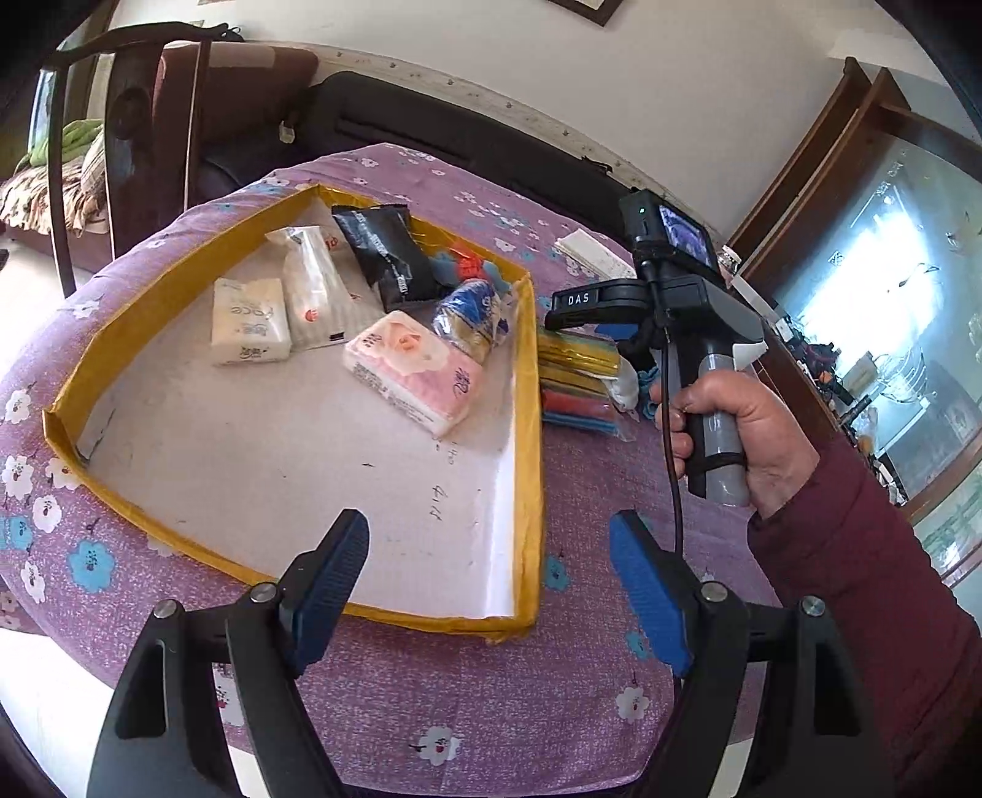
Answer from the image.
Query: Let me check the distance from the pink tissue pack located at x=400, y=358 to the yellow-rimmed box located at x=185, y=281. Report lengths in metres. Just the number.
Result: 0.148
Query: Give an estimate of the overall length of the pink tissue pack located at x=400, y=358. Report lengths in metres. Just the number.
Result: 0.077
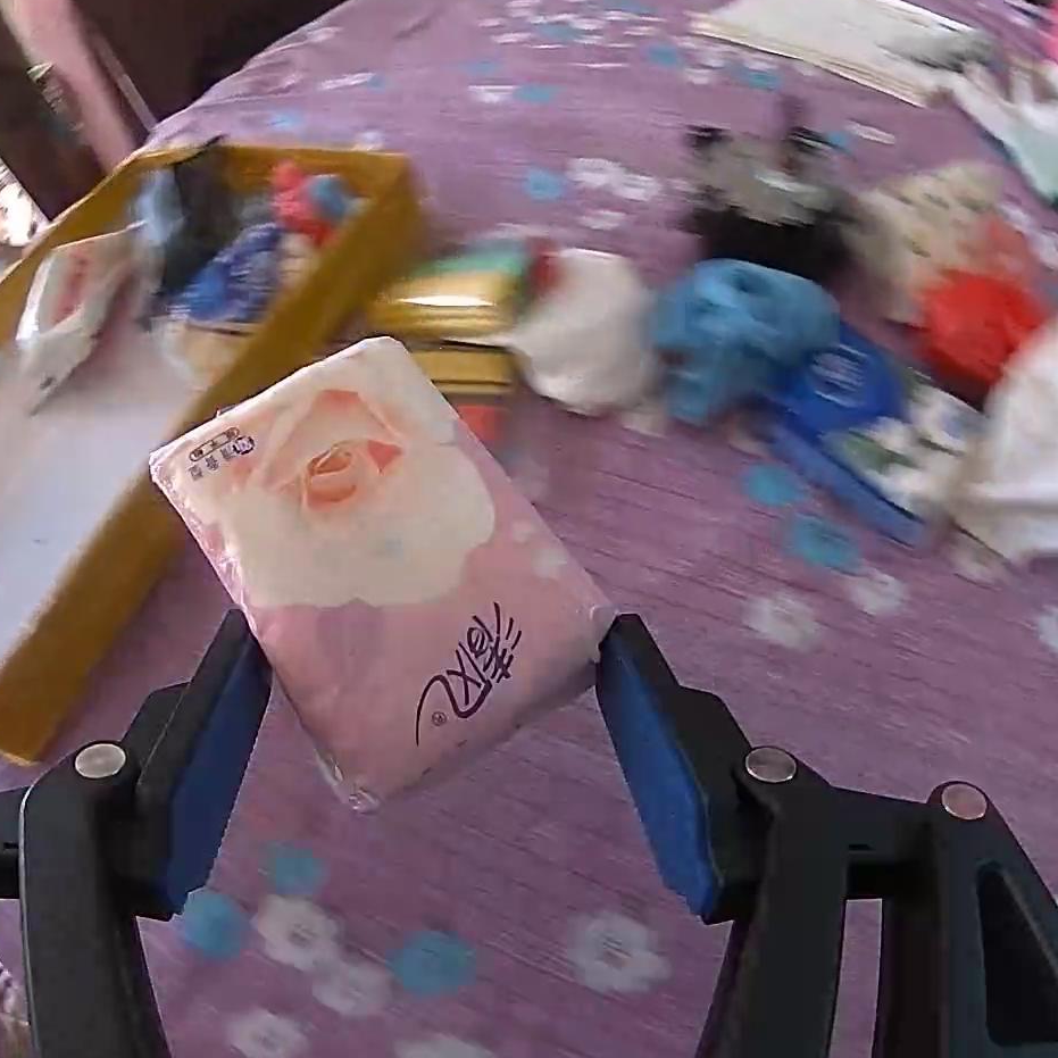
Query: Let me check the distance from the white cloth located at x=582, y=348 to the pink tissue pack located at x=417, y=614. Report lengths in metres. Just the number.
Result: 0.148
